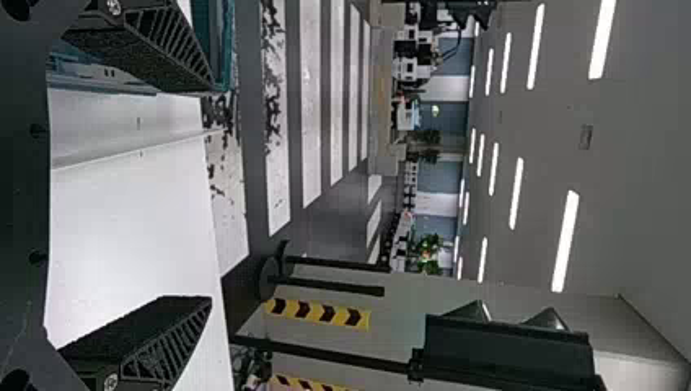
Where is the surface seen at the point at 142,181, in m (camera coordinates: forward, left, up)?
(0.485, 0.280, 0.017)

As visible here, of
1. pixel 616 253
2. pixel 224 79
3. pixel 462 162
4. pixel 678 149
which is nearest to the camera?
pixel 224 79

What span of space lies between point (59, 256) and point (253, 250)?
210.8 centimetres

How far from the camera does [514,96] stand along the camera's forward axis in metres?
6.917

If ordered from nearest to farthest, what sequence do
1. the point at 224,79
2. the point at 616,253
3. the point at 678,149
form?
the point at 224,79, the point at 678,149, the point at 616,253

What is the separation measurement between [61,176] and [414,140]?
15.053 m

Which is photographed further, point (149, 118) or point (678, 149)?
point (678, 149)

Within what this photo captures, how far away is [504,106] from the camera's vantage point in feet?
25.496

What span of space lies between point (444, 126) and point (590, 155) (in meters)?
11.570

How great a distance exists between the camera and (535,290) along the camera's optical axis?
2859mm

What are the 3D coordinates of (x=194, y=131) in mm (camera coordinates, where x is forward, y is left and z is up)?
(580, 248, 103)

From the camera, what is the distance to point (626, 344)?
2.221 m

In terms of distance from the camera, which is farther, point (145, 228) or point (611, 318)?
point (611, 318)

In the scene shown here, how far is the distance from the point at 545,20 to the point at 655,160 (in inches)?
146.83

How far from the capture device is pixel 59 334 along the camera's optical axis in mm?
387

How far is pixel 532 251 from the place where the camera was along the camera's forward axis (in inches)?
199.82

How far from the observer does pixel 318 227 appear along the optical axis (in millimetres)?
3912

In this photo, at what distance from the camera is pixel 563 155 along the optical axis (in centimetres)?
421.0

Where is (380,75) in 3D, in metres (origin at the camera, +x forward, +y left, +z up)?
(6.998, -0.690, 2.344)

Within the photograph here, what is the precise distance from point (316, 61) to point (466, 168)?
11419 millimetres

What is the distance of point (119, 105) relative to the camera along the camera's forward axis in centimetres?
45.0

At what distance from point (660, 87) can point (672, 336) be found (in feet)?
5.573

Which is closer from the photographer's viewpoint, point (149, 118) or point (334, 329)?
point (149, 118)
